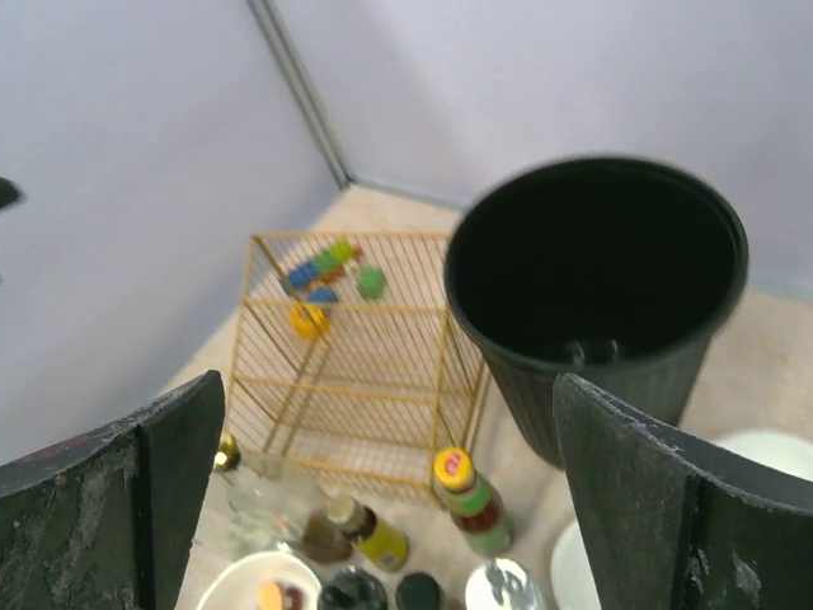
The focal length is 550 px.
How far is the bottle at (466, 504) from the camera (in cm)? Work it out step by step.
Physical size ≈ 4.5 cm
Endpoints: (451, 513), (495, 489)
Apparent size = sqrt((495 - 451)^2 + (513 - 489)^2) = 50 px
Distance = focal length * physical size / apparent size = 550 * 4.5 / 50 = 49.5 cm
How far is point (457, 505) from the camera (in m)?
0.482
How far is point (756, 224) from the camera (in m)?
0.654
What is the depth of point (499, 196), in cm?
52.5
